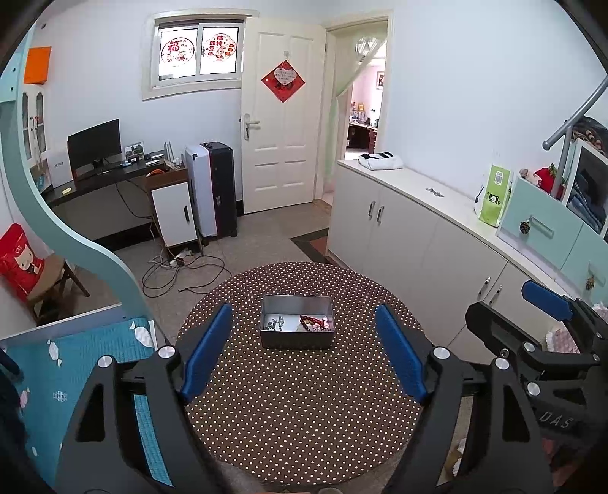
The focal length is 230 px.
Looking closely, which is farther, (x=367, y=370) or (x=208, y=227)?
(x=208, y=227)

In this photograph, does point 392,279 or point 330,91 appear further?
point 330,91

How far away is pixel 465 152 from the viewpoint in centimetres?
117.2

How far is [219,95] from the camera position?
1.652 meters

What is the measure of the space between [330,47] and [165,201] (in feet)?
7.085

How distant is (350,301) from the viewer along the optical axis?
0.625 metres

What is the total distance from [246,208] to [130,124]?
4.882ft

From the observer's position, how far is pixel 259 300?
2.008 ft

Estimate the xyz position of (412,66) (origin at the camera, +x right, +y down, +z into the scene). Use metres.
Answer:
(0.803, -1.341, 1.203)

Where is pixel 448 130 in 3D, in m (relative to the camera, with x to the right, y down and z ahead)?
(0.977, -0.797, 1.217)

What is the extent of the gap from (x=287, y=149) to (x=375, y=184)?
1276mm

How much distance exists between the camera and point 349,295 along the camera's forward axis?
64.2cm

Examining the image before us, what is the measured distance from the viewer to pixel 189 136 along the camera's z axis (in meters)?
1.700

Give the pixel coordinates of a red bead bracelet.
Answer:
(314, 323)

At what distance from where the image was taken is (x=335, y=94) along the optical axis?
81.98 inches

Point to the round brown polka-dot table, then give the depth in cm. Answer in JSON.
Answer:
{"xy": [296, 410], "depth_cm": 37.9}

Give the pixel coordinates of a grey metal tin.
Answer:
[266,304]

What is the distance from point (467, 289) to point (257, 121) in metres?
2.120

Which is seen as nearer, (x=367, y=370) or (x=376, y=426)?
(x=376, y=426)

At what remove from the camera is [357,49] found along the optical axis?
1641mm
